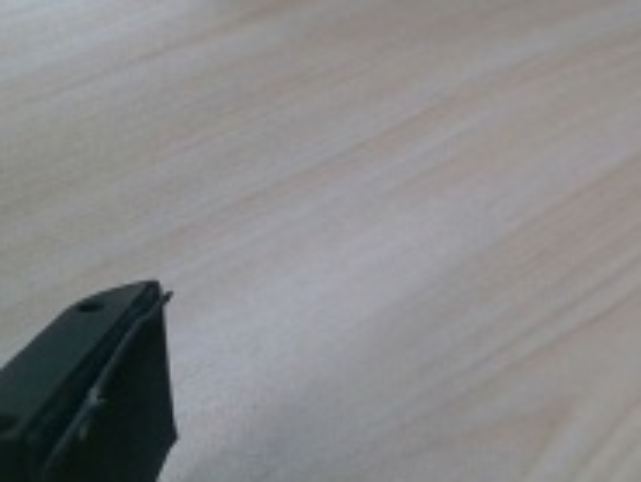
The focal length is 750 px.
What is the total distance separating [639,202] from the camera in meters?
0.182

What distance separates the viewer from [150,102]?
0.572 ft

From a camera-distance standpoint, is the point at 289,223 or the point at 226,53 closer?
the point at 289,223

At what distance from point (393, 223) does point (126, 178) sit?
58 mm

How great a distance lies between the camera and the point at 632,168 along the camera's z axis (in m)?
0.188

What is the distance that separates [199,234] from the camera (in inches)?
6.21

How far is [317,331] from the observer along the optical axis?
0.150m

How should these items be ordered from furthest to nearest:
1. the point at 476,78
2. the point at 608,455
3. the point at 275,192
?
the point at 476,78 > the point at 275,192 > the point at 608,455

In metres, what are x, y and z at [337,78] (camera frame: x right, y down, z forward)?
(0.005, -0.040, 0.188)

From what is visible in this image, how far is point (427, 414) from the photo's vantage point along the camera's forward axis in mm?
144

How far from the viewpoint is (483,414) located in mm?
145

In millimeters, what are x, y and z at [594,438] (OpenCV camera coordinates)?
(55, 40, 146)

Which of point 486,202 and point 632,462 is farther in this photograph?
point 486,202

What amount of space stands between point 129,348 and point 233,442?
0.189 feet

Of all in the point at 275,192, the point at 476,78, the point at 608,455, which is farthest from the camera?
the point at 476,78

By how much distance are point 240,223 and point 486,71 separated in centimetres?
8.2

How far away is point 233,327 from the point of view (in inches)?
5.81

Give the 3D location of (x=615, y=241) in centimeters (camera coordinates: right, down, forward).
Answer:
(7.0, 0.0, 17.4)

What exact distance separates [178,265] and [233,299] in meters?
0.014

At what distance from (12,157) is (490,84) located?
0.116 metres

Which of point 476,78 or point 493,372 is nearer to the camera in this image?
point 493,372

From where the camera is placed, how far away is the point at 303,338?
0.149 metres
